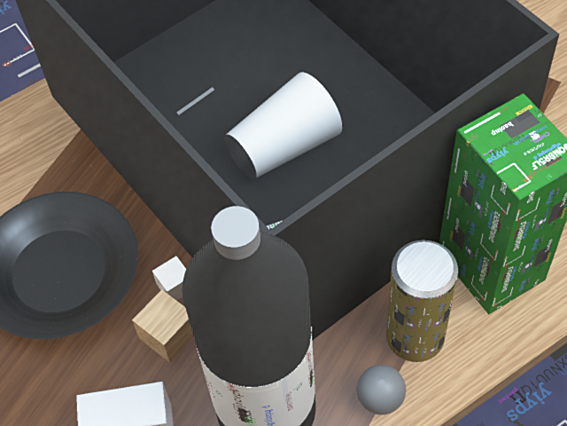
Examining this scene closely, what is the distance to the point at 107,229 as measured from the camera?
3.306 feet

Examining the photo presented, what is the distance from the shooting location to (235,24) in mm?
1151

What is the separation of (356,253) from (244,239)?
0.804 ft

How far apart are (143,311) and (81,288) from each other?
87 mm

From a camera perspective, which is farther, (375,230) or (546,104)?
(546,104)

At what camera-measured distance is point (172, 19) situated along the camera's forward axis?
1145 millimetres

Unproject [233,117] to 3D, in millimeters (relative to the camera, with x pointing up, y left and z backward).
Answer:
(100, 52, -1083)

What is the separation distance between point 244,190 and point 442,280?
279 mm

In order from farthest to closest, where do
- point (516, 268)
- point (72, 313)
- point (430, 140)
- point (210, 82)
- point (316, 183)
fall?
point (210, 82) → point (316, 183) → point (72, 313) → point (516, 268) → point (430, 140)

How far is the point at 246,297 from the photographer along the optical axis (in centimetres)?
67.8

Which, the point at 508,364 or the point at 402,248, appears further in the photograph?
the point at 508,364

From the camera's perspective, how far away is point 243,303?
2.229 feet

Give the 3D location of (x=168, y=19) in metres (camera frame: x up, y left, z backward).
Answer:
(0.213, 0.126, -1.141)

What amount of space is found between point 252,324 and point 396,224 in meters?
0.242

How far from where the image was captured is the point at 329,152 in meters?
1.054

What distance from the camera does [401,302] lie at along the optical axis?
0.844 metres

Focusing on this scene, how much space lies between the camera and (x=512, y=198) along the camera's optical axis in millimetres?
794
